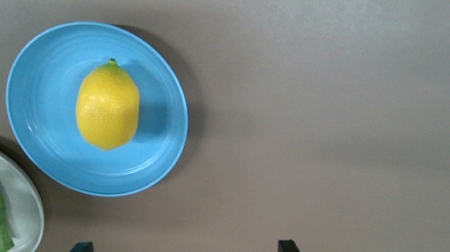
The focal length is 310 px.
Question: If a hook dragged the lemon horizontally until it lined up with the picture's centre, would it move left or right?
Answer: right

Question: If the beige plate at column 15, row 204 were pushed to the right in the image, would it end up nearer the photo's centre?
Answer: yes

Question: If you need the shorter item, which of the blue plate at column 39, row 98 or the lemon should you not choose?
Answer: the blue plate

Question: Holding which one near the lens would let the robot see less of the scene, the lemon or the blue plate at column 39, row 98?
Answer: the blue plate

